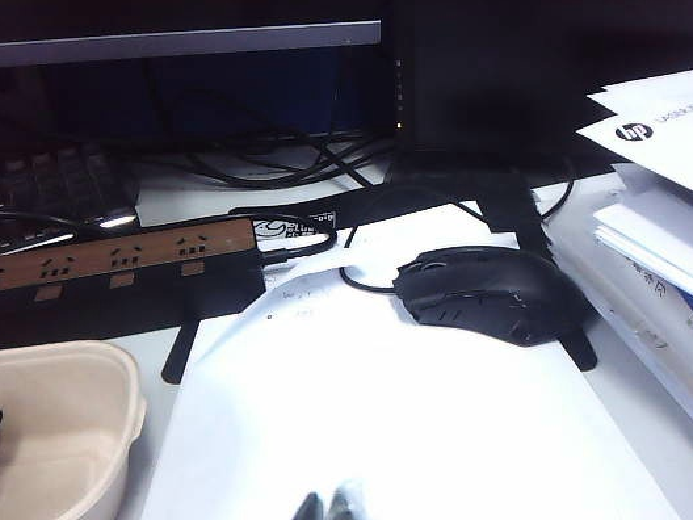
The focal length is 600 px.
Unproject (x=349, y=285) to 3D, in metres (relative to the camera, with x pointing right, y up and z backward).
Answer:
(0.002, -0.018, -0.410)

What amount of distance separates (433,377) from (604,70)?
276 millimetres

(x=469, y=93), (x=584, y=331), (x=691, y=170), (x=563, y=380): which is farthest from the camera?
(x=469, y=93)

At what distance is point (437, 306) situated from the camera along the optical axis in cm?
36.2

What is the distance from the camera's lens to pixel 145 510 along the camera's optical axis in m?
0.27

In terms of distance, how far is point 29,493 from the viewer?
0.941 ft

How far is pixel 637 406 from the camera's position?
1.009ft

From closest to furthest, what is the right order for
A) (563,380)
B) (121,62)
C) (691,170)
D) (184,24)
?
1. (691,170)
2. (563,380)
3. (184,24)
4. (121,62)

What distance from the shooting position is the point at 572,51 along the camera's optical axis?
43.6 cm

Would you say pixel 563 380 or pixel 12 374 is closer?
pixel 12 374

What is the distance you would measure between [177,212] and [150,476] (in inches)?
10.77

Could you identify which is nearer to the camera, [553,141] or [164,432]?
[164,432]

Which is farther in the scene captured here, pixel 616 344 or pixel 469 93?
pixel 469 93

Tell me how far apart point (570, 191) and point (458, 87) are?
4.75 inches

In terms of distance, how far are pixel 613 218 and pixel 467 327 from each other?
0.351 ft

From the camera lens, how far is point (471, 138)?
1.645 feet

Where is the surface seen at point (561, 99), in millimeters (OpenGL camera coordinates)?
(168, 126, -461)

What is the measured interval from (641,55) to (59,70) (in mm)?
493

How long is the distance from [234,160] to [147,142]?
9.4 cm

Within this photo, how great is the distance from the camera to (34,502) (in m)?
0.28

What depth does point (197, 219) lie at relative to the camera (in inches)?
19.03

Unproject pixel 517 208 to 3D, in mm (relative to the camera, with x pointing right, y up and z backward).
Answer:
(134, 41, -461)

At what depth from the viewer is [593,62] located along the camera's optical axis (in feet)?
1.44
